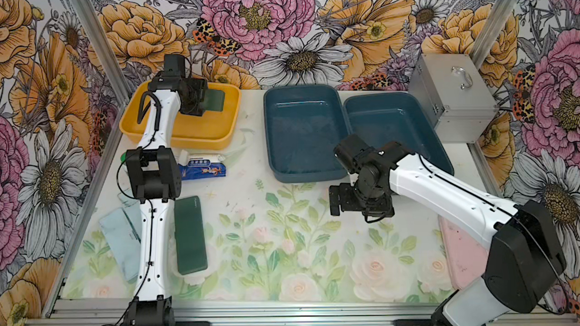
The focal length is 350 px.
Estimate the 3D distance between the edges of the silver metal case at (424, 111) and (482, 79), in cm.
19.8
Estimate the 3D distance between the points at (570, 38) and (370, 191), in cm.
59.4
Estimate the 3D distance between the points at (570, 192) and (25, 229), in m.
1.243
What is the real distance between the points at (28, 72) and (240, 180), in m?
0.584
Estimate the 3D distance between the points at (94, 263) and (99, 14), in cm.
69.6
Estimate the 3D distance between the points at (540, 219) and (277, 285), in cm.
57.0
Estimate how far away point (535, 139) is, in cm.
90.3
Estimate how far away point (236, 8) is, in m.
1.026
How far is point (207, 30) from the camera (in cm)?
108.1
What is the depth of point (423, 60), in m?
1.134
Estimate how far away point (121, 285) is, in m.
0.830
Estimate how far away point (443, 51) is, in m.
1.151
